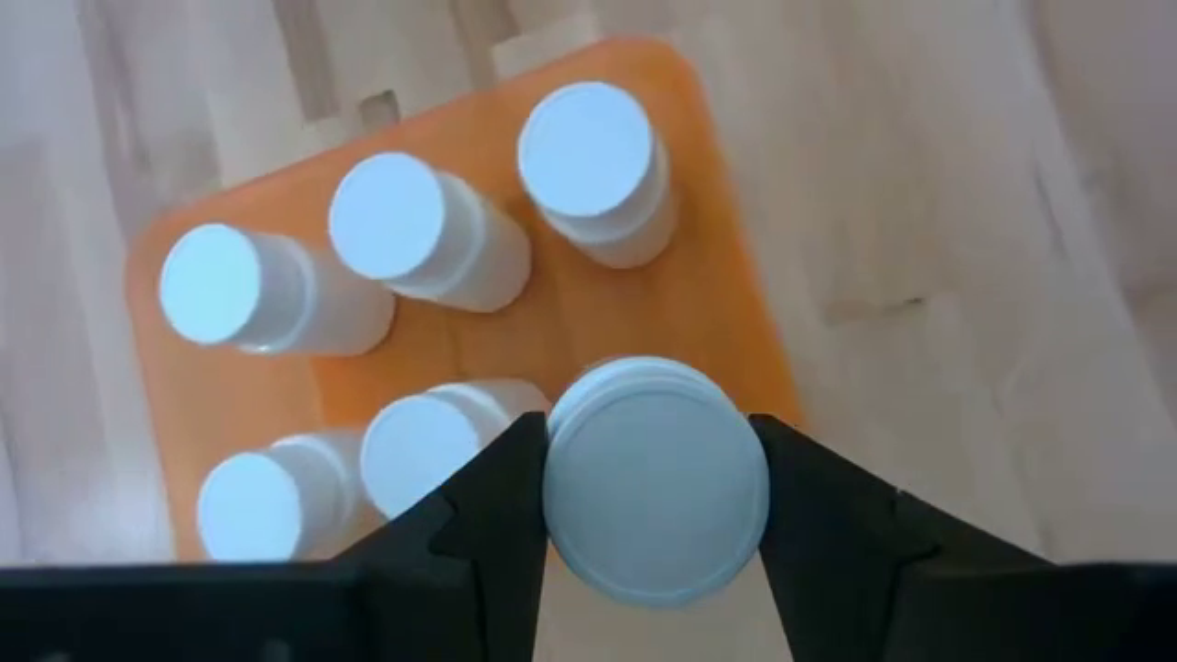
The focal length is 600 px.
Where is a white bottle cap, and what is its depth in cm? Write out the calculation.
Pixel: (655, 475)
Endpoints: (640, 604), (673, 371)
Size in the image = √((673 - 640)² + (604 - 371)²) = 235 px
Actual size ≈ 3.7 cm
Depth = focal length × actual size / size in the image = 600 × 3.7 / 235 = 9.4 cm
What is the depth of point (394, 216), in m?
0.165
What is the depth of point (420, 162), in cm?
16.4
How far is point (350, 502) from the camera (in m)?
0.186
